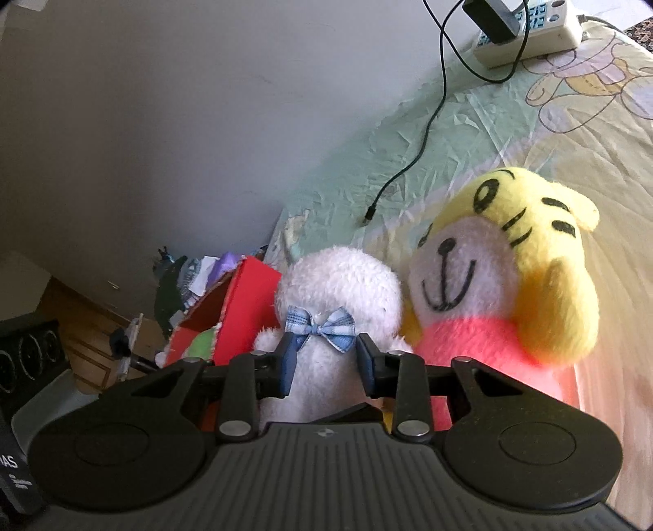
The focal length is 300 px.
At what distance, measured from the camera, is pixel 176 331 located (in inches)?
17.95

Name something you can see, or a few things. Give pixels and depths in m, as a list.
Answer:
- blue checked bow (318, 327): 0.137 m
- red cardboard box (240, 306): 0.244 m
- white plush toy (338, 282): 0.147 m

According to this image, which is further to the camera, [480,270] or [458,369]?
[480,270]

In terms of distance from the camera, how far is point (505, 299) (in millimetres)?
117

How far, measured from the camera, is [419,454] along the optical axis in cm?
4.7

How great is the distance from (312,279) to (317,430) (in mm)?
98

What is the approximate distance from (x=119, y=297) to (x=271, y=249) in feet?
5.285

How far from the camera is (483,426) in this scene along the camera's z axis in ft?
0.171

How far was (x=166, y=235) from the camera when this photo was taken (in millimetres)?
986

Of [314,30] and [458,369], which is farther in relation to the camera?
[314,30]

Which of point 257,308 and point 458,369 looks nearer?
point 458,369

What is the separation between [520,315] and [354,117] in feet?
1.746

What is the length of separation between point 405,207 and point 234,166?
50.6cm

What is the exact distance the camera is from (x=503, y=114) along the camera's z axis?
26.2 cm

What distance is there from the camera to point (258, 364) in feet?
0.322

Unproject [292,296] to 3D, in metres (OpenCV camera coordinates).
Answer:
(-0.017, 0.016, 0.150)

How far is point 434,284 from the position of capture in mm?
150

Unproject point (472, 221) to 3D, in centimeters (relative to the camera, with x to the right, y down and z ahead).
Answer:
(7.4, -2.1, 14.0)
